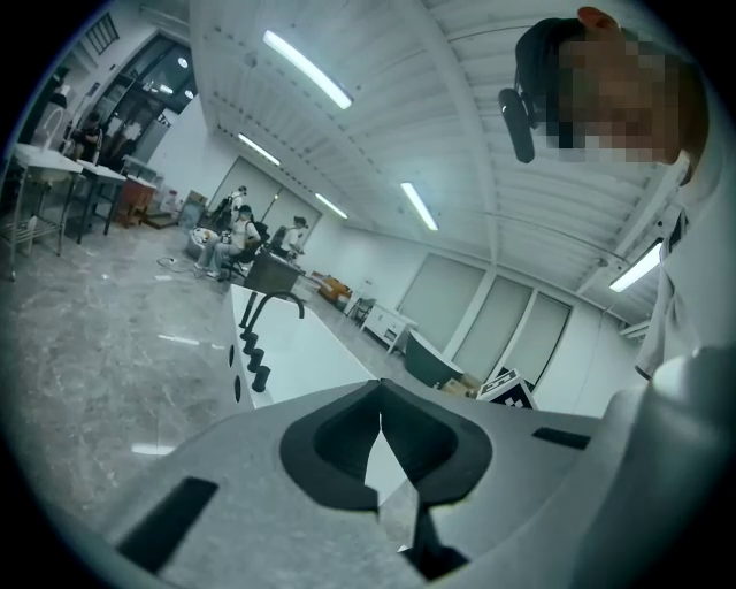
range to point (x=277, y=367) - 122.1 cm
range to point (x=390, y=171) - 265.6 cm
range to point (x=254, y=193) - 466.9 cm
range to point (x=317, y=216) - 600.3 cm
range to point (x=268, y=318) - 128.5 cm
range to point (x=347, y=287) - 543.1 cm
